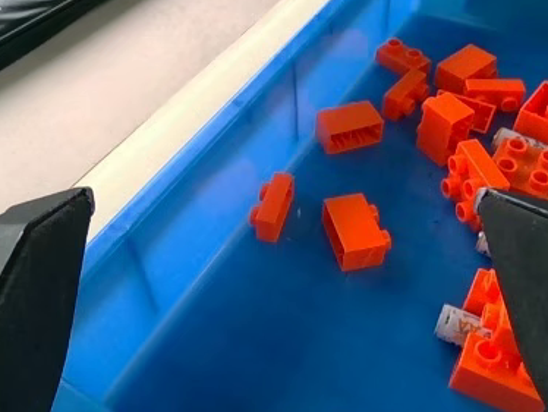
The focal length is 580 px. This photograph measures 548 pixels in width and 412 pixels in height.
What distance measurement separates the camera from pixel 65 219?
3.41 inches

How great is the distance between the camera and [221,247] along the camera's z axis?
25.5 centimetres

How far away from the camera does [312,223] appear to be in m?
0.267

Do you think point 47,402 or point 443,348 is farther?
point 443,348

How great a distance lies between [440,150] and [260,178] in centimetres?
9.0

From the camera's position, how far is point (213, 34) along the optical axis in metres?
0.375

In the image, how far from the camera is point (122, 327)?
0.207 m

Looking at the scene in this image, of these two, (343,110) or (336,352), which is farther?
(343,110)

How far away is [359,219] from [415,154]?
0.214 ft

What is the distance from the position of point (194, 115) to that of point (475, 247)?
0.160 meters

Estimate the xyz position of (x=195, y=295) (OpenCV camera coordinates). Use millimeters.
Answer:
(-33, 37, 241)

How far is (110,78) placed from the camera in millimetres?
341

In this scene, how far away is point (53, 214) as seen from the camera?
0.084 meters

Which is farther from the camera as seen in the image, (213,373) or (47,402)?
(213,373)

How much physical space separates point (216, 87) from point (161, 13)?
0.094 m

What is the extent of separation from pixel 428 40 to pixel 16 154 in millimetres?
253

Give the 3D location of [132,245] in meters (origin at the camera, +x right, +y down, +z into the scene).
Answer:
(-0.048, 0.014, 0.196)

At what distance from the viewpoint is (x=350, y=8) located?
29.5 centimetres

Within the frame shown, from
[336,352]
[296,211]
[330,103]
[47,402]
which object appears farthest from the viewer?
[330,103]

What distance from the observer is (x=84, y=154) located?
297 mm

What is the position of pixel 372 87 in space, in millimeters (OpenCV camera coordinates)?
(56, -67, 331)

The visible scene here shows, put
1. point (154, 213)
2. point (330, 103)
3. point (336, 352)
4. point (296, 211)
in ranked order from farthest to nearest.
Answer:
1. point (330, 103)
2. point (296, 211)
3. point (336, 352)
4. point (154, 213)
